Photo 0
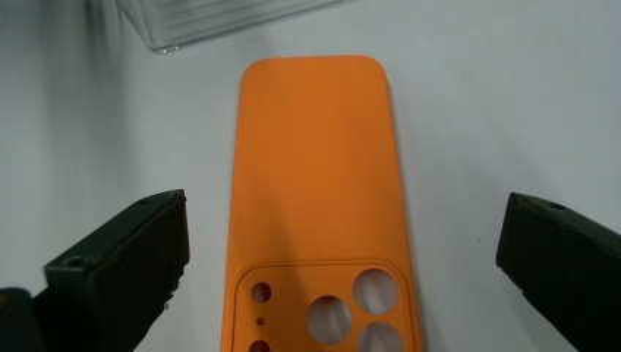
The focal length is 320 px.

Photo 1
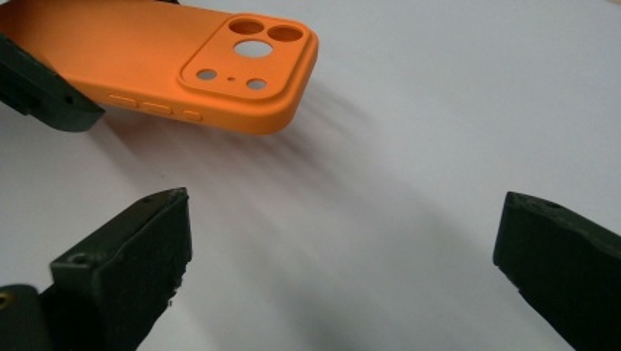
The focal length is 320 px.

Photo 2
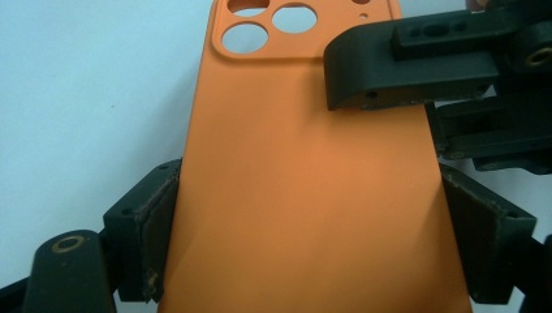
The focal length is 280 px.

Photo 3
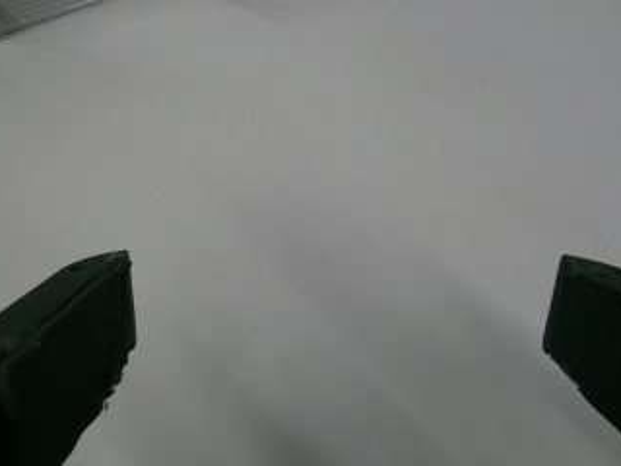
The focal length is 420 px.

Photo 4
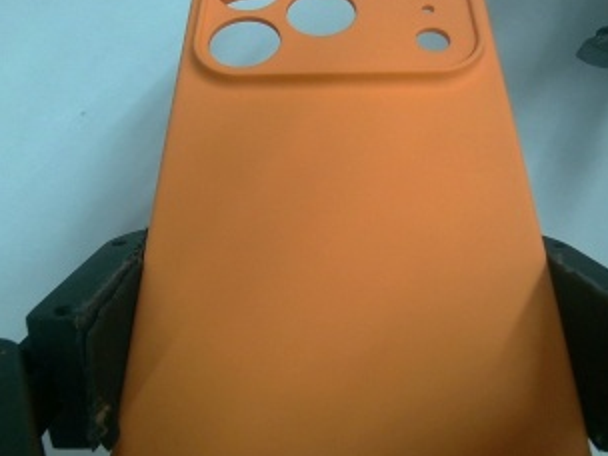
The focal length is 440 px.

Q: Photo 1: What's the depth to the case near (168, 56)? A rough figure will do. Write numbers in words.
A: Thirteen centimetres.
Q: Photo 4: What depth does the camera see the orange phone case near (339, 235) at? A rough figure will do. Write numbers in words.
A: Eight centimetres.
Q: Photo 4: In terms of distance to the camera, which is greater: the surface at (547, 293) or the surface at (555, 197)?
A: The surface at (555, 197).
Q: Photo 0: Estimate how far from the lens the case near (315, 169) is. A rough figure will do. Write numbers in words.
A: Fourteen centimetres.
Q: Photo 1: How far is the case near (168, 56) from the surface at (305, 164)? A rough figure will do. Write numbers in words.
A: Nine centimetres.
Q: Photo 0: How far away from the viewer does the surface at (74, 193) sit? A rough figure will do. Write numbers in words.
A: Fifteen centimetres.
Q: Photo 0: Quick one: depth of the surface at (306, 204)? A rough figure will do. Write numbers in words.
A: Fourteen centimetres.
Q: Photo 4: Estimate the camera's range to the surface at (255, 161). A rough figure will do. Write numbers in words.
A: Eight centimetres.
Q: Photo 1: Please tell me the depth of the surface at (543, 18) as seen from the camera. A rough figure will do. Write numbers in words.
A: Twenty-six centimetres.
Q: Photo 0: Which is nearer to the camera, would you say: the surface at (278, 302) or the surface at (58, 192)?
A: The surface at (278, 302).
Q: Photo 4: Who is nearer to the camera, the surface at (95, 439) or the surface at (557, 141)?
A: The surface at (95, 439).
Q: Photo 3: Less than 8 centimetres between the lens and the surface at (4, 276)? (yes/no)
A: No.
